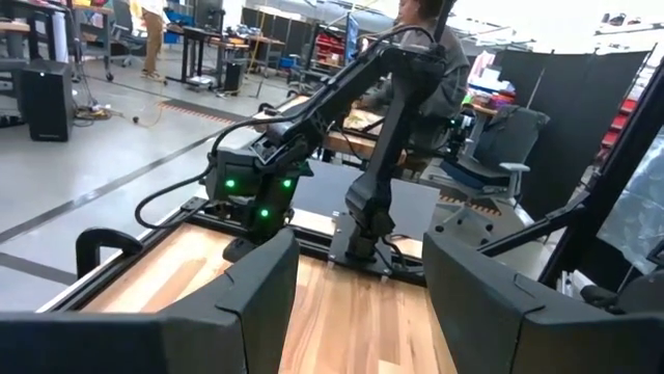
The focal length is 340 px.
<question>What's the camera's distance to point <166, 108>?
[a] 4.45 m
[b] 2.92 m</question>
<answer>[a]</answer>
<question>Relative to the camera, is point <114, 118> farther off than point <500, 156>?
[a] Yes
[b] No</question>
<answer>[a]</answer>
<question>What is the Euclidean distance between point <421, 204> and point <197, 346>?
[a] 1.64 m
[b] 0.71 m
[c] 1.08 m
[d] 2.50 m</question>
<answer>[a]</answer>
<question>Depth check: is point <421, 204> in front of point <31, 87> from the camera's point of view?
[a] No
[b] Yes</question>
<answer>[b]</answer>
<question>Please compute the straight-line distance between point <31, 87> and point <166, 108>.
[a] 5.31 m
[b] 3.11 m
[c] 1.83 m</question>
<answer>[c]</answer>
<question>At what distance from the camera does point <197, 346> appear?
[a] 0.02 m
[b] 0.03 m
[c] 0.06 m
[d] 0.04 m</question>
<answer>[d]</answer>
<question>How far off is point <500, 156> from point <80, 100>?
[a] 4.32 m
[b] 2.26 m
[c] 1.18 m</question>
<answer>[a]</answer>
